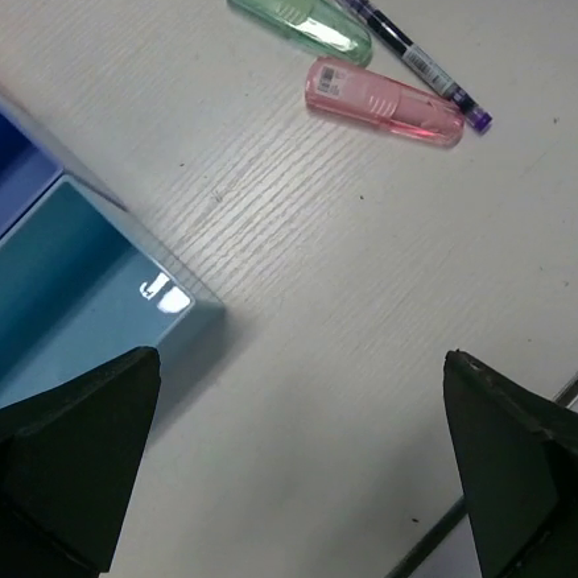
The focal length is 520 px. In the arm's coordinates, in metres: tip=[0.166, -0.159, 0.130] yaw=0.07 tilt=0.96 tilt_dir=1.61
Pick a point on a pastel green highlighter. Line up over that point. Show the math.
Pastel green highlighter: pixel (293, 9)
Spot straight below the gripper: (300, 350)
Gap right in the image ≈ -0.005 m
Gap up in the image ≈ 0.178 m
Image right, in the arm's axes = (cos(yaw), sin(yaw)) = (cos(0.07), sin(0.07)) = (0.998, 0.070)
Image up, in the arm's axes = (-sin(yaw), cos(yaw)) = (-0.070, 0.998)
Move = gap right * image right + gap up * image up = -0.005 * (0.998, 0.070) + 0.178 * (-0.070, 0.998) = (-0.017, 0.177) m
Goal = tip + move = (0.166, -0.159) + (-0.017, 0.177) = (0.149, 0.018) m
Length of the move = sqrt((-0.017)^2 + 0.177^2) = 0.178 m
Already lined up (within 0.02 m)? 0.178 >= 0.02, so no
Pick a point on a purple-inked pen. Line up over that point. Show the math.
Purple-inked pen: pixel (440, 86)
Spot straight below the gripper: (300, 350)
Gap right in the image ≈ 0.073 m
Gap up in the image ≈ 0.139 m
Image right, in the arm's axes = (cos(yaw), sin(yaw)) = (cos(0.07), sin(0.07)) = (0.998, 0.070)
Image up, in the arm's axes = (-sin(yaw), cos(yaw)) = (-0.070, 0.998)
Move = gap right * image right + gap up * image up = 0.073 * (0.998, 0.070) + 0.139 * (-0.070, 0.998) = (0.063, 0.144) m
Goal = tip + move = (0.166, -0.159) + (0.063, 0.144) = (0.229, -0.015) m
Length of the move = sqrt(0.063^2 + 0.144^2) = 0.157 m
Already lined up (within 0.02 m)? 0.157 >= 0.02, so no
